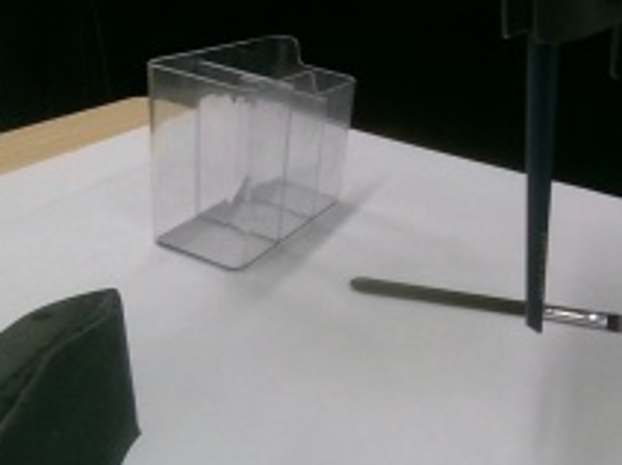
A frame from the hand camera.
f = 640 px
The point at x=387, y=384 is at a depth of 27.7 cm.
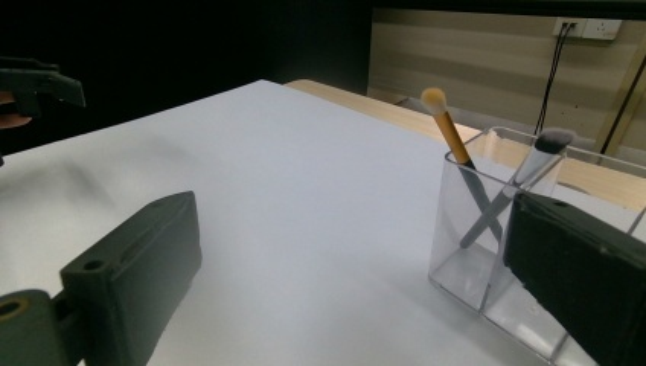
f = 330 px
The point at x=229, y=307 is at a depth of 23.1 cm.
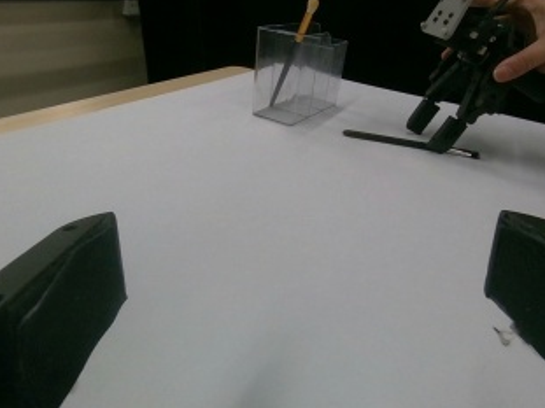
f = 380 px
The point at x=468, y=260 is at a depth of 26.3 cm.
